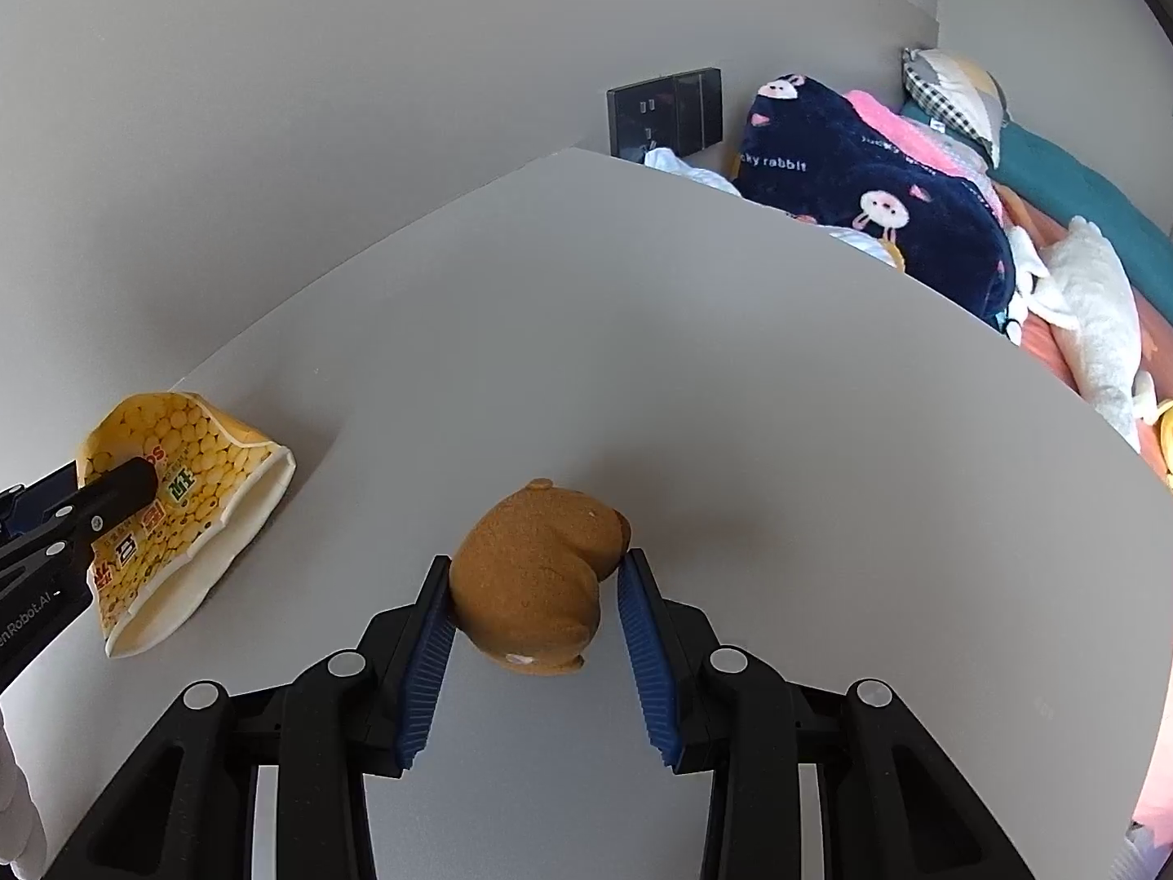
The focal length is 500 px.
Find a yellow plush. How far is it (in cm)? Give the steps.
Position in the image: (527, 573)
Endpoints: (461, 547), (599, 602)
Span in pixels = √((599 - 461)² + (602 - 547)²) = 149 px
Physical span ≈ 3.2 cm
Distance from the camera = focal length × physical span / span in pixels = 500 × 3.2 / 149 = 10.7 cm
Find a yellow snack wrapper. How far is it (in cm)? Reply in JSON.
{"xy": [223, 474], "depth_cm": 15.4}
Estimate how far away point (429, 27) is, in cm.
20.6
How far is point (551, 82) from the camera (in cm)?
28.5
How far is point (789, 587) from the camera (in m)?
0.130
